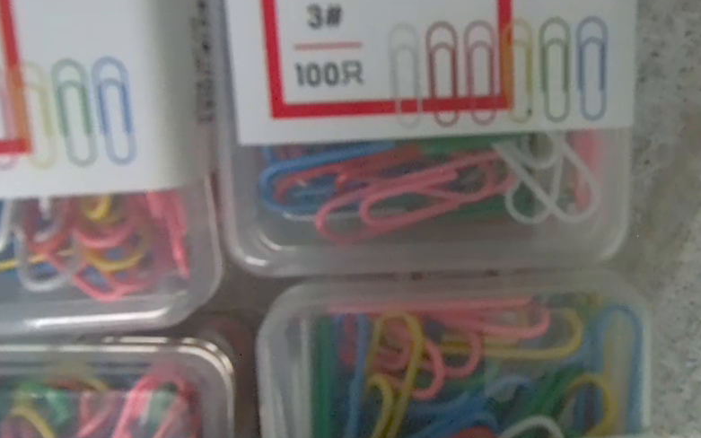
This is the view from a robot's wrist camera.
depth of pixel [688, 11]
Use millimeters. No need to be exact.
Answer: 87 millimeters.
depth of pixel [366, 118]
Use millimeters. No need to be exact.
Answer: 71 millimeters.
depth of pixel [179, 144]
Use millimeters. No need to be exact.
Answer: 76 millimeters.
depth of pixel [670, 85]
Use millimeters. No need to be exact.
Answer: 89 millimeters.
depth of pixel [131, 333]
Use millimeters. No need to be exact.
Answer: 89 millimeters.
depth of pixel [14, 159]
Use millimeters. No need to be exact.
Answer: 77 millimeters.
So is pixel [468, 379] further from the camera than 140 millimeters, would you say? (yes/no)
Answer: No.
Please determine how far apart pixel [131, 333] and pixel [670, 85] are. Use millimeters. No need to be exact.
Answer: 87 millimeters.
